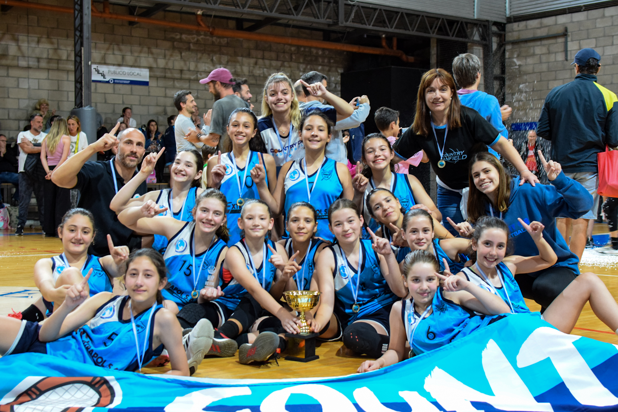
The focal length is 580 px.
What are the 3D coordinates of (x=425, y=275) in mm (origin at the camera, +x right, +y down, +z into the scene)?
(551, 329, 2744)

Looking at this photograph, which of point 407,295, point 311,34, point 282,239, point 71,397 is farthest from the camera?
point 311,34

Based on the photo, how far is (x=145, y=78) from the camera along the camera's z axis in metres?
12.8

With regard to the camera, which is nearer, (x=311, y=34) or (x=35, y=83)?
(x=35, y=83)

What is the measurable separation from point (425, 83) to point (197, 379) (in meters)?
2.27

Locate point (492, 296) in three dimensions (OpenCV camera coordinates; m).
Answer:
(0.85, 0.42, 2.70)

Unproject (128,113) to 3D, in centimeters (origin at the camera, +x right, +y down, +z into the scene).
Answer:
(-369, -190, 1186)

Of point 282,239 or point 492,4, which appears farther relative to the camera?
point 492,4

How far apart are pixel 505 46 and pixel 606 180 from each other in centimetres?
957

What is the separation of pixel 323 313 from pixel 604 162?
3.21 metres

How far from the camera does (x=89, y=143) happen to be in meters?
7.93

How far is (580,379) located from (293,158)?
2478 mm

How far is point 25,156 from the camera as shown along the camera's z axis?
9375 millimetres

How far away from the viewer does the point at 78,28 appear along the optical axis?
832 centimetres

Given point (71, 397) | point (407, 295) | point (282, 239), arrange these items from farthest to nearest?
point (282, 239), point (407, 295), point (71, 397)

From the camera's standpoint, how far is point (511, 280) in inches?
115

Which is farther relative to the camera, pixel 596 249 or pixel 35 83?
pixel 35 83

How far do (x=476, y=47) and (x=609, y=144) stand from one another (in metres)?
9.13

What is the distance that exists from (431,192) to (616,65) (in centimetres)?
448

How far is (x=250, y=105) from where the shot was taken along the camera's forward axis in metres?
5.78

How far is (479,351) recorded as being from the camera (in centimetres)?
247

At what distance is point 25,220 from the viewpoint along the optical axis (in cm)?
948

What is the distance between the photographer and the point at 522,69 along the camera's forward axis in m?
13.4
